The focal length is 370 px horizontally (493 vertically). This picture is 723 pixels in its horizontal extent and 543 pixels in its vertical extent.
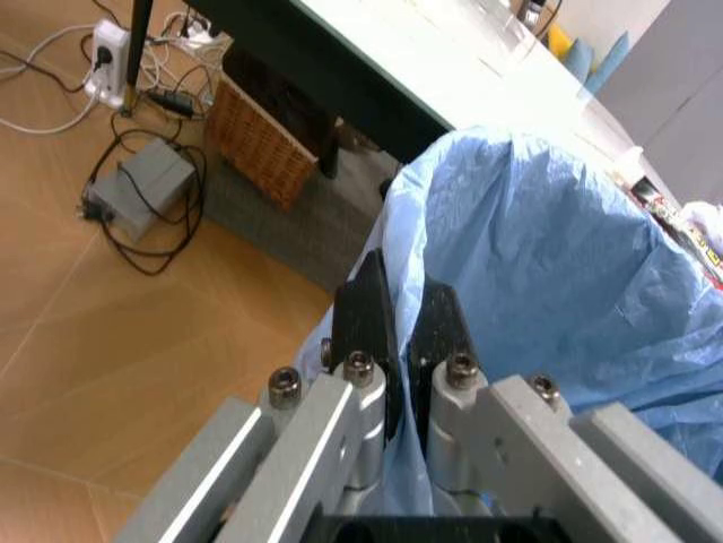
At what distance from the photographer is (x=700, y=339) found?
195mm

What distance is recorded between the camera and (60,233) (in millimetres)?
825

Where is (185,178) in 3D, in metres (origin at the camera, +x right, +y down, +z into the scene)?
(-0.489, -0.198, 1.028)

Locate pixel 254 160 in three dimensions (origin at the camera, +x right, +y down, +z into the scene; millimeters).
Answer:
(-290, -234, 1018)

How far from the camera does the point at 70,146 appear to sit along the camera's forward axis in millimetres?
940

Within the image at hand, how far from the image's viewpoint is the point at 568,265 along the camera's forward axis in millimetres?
210

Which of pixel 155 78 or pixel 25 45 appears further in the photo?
pixel 155 78

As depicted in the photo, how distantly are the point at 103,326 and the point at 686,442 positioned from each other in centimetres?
93.8

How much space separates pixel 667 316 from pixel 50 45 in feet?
4.799

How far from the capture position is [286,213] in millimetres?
1097

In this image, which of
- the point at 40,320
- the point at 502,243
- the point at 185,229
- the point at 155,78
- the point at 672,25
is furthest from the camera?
the point at 672,25

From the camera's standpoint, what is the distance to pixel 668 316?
0.201 m

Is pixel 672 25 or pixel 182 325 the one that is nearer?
pixel 182 325

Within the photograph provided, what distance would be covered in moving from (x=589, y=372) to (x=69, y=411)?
84.1 cm

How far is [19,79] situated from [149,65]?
35.4cm

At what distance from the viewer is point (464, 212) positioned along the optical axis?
0.622 feet

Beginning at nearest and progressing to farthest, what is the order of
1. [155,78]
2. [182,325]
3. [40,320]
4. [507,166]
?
[507,166], [40,320], [182,325], [155,78]

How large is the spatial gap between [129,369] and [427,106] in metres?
0.784

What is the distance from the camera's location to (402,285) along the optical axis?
11.2 cm

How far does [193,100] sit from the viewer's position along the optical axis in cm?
125.0

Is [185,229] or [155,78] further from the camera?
[155,78]

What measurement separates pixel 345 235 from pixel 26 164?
0.823 meters

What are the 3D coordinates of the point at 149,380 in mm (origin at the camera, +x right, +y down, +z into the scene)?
(-450, 177, 780)
